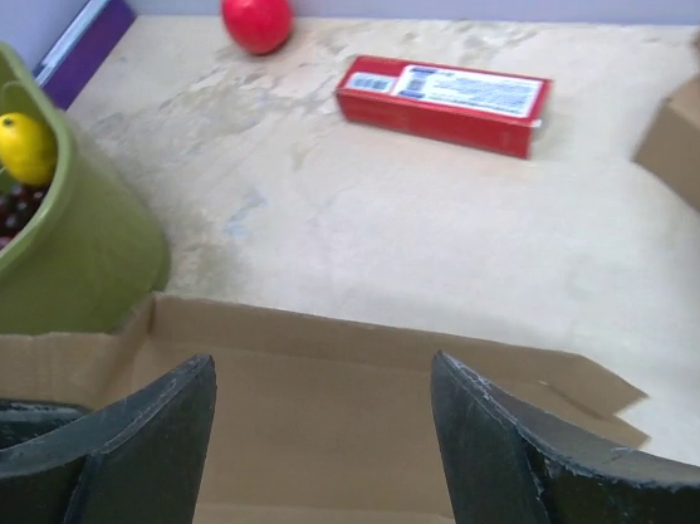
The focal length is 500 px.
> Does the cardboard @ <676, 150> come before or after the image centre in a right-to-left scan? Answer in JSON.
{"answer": "before"}
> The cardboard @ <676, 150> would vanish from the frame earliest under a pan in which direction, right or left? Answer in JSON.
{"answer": "left"}
